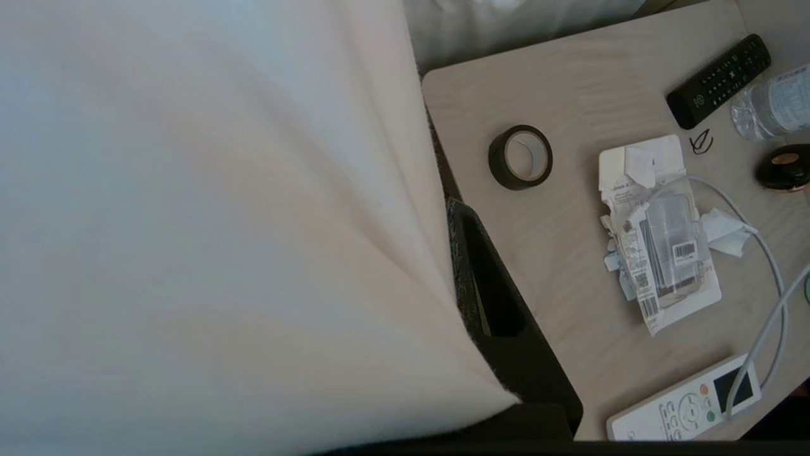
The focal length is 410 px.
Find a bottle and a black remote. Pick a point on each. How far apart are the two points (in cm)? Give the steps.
Bottle: at (772, 104), depth: about 47.0 cm
Black remote: at (718, 80), depth: about 49.0 cm
Gap across the image: about 5.9 cm
Depth gap = 49.0 - 47.0 = 2.0 cm
Straight-line distance = sqrt(gap across the image^2 + depth gap^2) = sqrt(5.9^2 + 2.0^2) = 6.2 cm
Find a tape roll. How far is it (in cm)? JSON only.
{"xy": [520, 156], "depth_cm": 37.3}
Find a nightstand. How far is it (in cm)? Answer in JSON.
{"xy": [570, 76], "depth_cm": 42.6}
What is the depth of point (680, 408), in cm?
41.0
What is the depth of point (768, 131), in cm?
48.6
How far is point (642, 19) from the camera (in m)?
0.478
